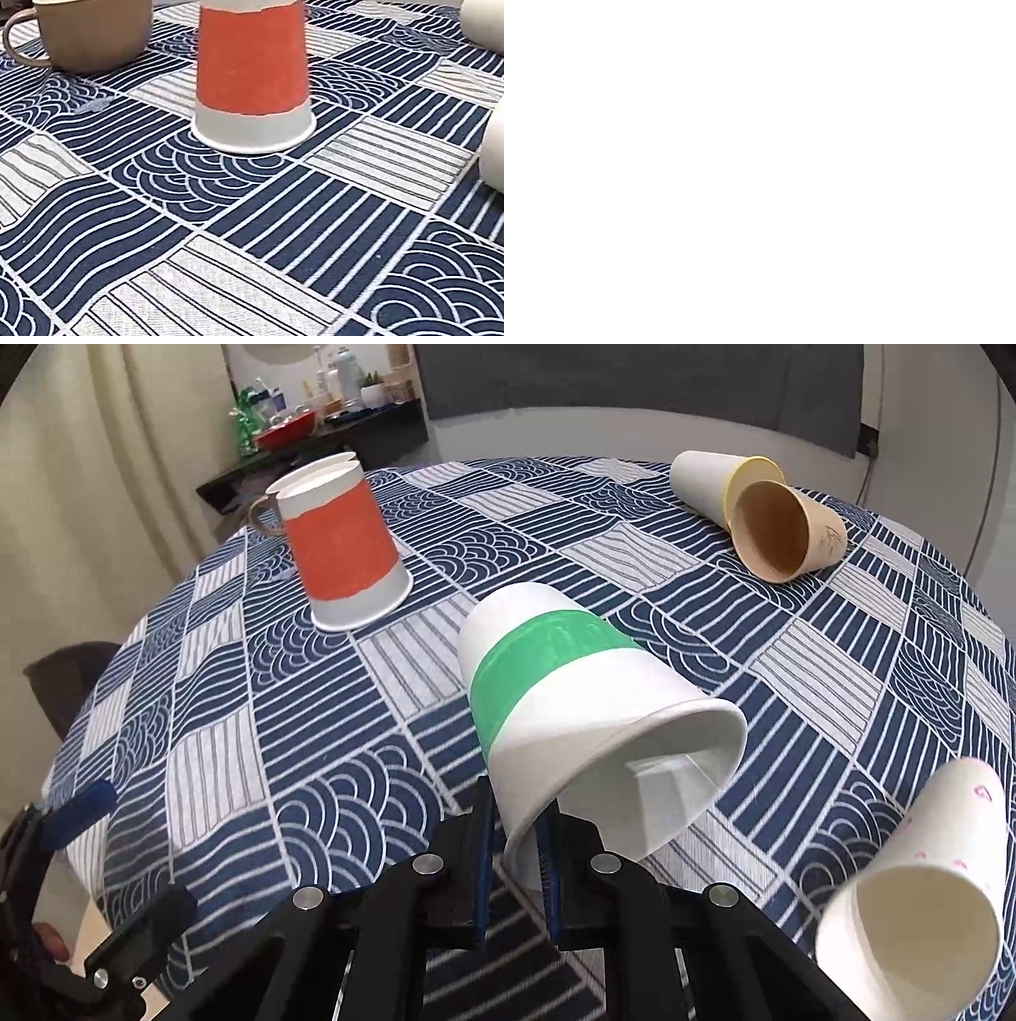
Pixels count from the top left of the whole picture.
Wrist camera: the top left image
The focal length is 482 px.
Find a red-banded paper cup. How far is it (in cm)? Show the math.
Pixel: (253, 72)
Opposite edges: (196, 61), (307, 61)
Size in the image = 307 − 196 = 111 px
Real size ≈ 5.9 cm
Distance = focal length × real size ÷ size in the image = 482 × 5.9 ÷ 111 = 25.6 cm
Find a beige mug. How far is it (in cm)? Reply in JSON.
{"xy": [92, 29], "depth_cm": 31.7}
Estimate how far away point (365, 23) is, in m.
0.472
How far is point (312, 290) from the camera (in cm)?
18.5
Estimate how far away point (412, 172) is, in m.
0.250
